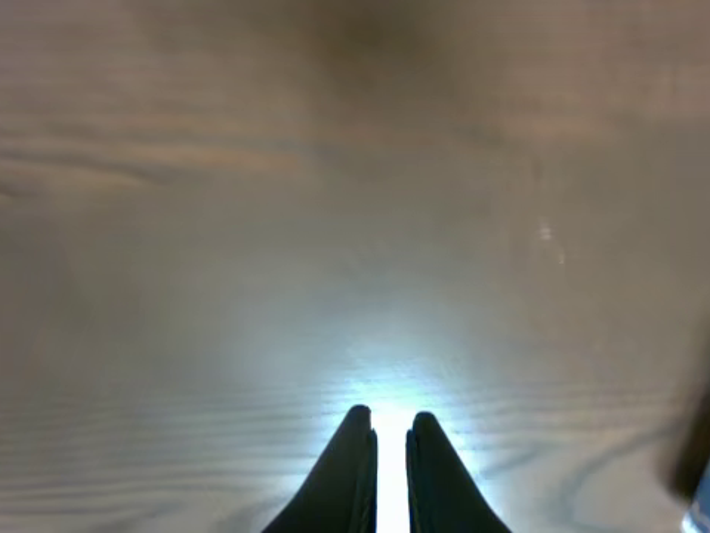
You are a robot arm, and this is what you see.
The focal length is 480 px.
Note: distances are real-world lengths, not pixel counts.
<question>What distance separates point (389, 43) from point (478, 394)?</question>
<answer>7.6 inches</answer>
<question>What distance separates point (611, 421) from point (246, 314)?</question>
<answer>8.4 inches</answer>
<question>What distance separates point (110, 209) from point (184, 308)?</question>
<answer>2.4 inches</answer>
<question>Work out how far point (110, 209) is from the camera's viewpoint.</question>
<answer>Its depth is about 10.0 inches.</answer>
<question>does point (389, 43) sit further than 18 inches away from the lens</question>
<answer>no</answer>
